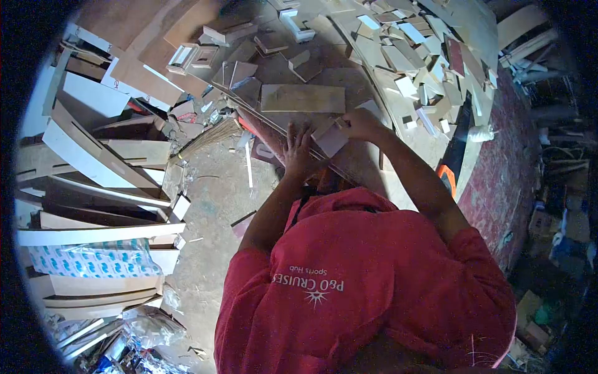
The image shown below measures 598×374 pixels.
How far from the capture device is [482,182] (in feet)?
4.117

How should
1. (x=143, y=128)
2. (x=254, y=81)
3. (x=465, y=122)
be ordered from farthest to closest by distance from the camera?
(x=143, y=128) → (x=465, y=122) → (x=254, y=81)

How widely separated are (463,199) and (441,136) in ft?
3.941

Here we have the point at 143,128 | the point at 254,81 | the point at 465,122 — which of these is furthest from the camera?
the point at 143,128

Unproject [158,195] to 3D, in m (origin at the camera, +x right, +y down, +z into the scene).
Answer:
(-1.144, 0.014, 1.116)

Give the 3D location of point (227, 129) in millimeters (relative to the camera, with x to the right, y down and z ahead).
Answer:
(-560, -437, 1175)

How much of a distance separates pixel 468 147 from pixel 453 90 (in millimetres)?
238

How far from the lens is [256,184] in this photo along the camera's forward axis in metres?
1.263

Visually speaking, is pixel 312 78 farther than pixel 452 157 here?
No

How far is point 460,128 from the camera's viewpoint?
544mm

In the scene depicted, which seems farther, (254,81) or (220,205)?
(220,205)

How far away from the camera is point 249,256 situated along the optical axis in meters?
0.316

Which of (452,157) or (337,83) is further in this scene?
(452,157)

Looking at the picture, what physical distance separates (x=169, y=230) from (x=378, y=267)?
1.559 m

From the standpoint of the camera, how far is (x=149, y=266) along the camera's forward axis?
3.297ft

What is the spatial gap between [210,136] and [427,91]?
1.283 m

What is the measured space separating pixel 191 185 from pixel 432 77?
5.015ft

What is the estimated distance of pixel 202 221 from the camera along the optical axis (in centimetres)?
123.8

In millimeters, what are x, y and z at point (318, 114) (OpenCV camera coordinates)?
(25, -222, 510)

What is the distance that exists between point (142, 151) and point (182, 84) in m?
0.558

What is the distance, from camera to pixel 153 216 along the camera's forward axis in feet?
3.609

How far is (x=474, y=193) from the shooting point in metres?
1.286

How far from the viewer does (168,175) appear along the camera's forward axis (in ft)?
3.825
